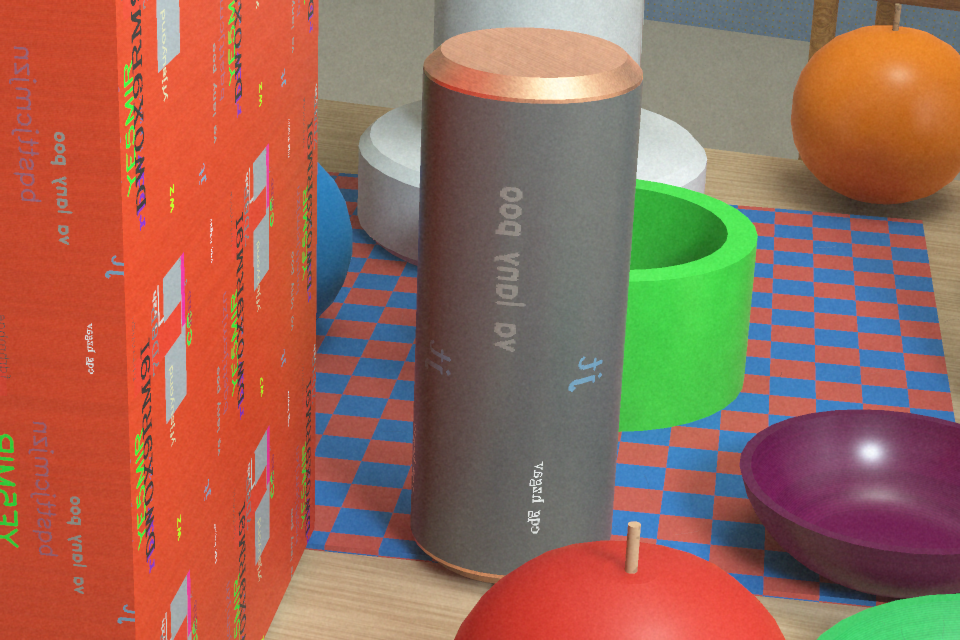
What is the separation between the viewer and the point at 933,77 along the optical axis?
77.7 cm

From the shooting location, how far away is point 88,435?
0.370 meters

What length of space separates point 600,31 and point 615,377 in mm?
226

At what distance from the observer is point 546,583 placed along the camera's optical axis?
40.4cm

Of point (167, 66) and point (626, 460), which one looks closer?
point (167, 66)

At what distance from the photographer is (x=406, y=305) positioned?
0.700 meters

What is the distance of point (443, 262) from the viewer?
50.1 cm

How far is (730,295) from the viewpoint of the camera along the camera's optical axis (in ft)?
2.024

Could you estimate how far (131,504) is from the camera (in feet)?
1.228

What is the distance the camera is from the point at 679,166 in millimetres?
737

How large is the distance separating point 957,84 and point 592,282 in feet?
1.085

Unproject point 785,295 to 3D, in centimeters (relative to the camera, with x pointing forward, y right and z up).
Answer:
(72.1, 10.6, 0.9)

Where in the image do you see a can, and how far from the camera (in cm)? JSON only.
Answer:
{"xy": [521, 293], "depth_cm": 49.4}

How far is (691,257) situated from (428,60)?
19.2 cm

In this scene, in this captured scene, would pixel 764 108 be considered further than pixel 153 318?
Yes

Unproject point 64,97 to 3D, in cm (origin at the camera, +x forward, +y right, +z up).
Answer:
(34.6, -6.9, 3.7)

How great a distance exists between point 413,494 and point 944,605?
0.456ft

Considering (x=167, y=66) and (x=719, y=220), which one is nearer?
(x=167, y=66)
